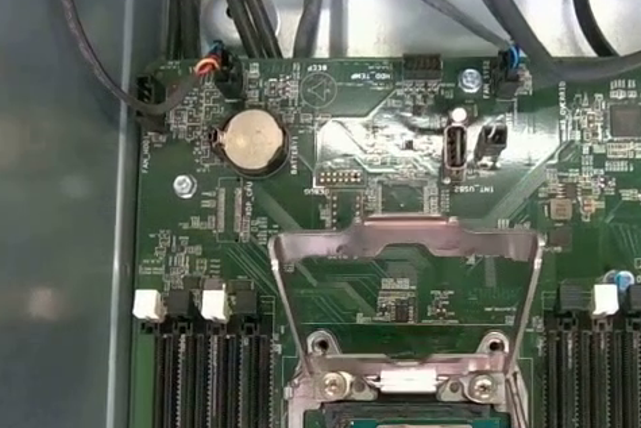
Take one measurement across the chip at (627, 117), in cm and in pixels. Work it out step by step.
Real size: about 1.2 cm
Edges: (627, 103), (627, 138)
Size in the image = 138 - 103 = 35 px
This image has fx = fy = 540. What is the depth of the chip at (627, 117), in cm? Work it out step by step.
Distance = focal length * real size / size in the image = 540 * 1.2 / 35 = 18.5 cm
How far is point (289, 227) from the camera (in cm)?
17.6
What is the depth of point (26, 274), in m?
0.130
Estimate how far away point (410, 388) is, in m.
0.165
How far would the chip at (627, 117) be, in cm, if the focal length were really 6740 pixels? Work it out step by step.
Distance = focal length * real size / size in the image = 6740 * 1.2 / 35 = 231.1 cm
